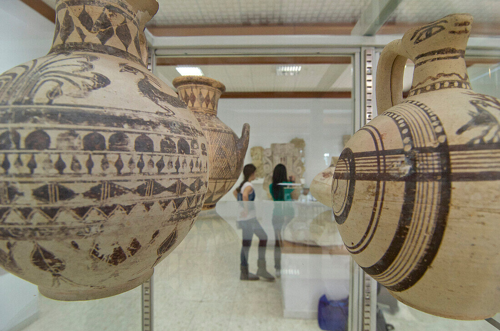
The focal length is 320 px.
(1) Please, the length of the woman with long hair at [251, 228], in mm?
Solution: 1630 mm
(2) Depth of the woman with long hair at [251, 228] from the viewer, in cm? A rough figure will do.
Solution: 448 cm
